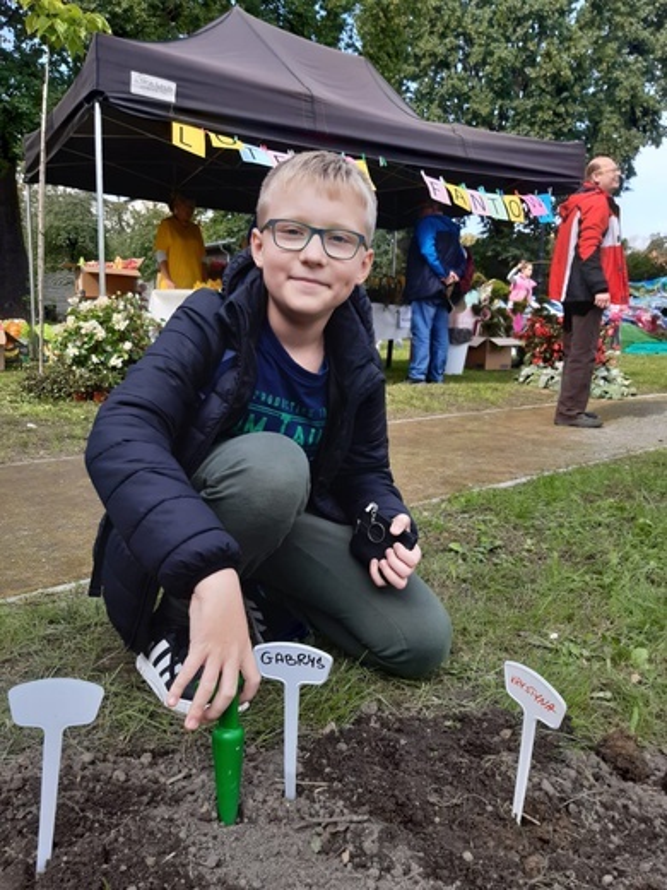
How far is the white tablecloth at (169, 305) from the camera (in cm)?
638.9
